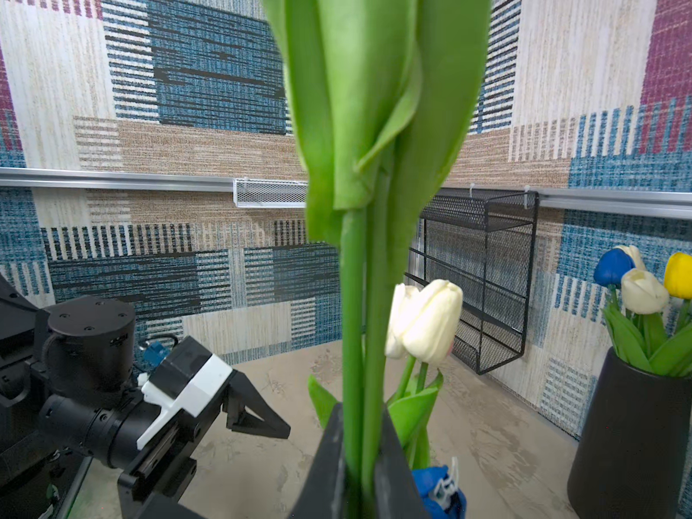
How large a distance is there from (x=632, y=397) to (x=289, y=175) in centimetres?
70.8

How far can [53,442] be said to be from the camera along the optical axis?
10.95 inches

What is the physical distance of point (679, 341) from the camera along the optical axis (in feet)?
0.892

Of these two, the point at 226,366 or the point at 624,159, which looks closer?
the point at 226,366

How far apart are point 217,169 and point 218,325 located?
35.0 cm

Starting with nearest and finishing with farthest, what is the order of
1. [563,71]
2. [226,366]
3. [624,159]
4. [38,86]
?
1. [226,366]
2. [624,159]
3. [563,71]
4. [38,86]

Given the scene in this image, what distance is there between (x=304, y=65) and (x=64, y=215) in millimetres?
753

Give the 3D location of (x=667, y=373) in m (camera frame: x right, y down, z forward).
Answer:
(0.333, 0.111, 0.287)

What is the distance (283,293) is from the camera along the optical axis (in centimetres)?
79.1

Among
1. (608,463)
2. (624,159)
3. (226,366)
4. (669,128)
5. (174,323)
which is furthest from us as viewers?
(174,323)

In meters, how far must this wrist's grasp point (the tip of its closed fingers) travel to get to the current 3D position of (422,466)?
0.113

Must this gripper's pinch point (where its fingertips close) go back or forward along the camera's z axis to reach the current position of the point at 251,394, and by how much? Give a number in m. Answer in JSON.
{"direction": "forward", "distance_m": 0.218}

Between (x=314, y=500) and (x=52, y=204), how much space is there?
2.500 ft

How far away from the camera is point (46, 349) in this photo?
24.2cm

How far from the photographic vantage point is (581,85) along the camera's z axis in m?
0.444

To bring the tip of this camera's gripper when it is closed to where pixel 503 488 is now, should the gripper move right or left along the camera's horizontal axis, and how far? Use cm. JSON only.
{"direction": "right", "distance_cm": 22.0}

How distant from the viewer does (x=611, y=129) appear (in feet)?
1.368

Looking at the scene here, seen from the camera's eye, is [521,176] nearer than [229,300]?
Yes

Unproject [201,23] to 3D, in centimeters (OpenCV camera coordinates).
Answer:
(-29.0, -44.8, 60.0)

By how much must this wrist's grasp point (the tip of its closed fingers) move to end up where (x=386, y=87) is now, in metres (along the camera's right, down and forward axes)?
(0.004, -0.077, -0.045)

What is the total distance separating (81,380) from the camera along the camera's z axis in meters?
0.251

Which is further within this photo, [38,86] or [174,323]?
[174,323]

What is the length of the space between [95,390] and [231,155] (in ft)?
1.737

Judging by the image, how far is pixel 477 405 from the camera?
1.842 feet

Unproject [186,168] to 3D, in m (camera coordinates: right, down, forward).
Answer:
(-0.343, -0.183, 0.646)

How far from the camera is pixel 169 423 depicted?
0.834 ft

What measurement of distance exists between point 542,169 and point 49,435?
2.385 feet
